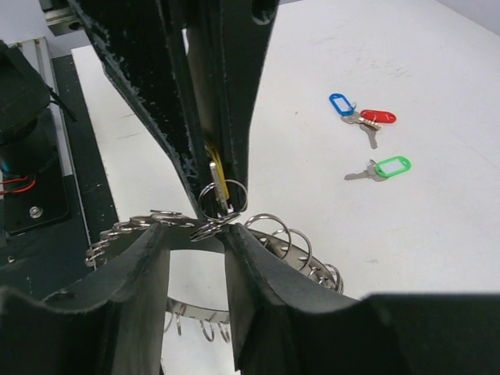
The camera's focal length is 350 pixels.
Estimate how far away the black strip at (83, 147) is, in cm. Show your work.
True size ≈ 3.5 cm
Endpoints: (71, 151), (96, 144)
Size in pixels = sqrt((96 - 71)^2 + (151 - 144)^2) = 26 px
Depth = focal length * true size / size in pixels = 350 * 3.5 / 26 = 47.1 cm
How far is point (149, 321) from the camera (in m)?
0.087
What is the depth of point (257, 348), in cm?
6.5
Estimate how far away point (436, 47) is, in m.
0.581
